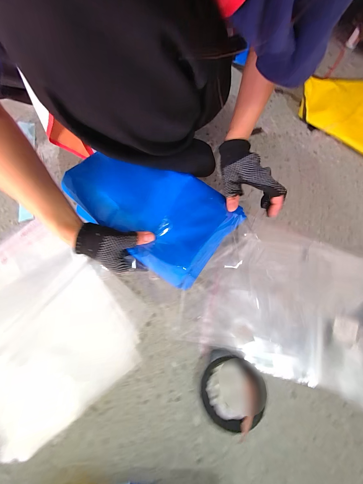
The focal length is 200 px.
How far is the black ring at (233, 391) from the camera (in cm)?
35.0
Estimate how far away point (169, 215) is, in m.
0.324
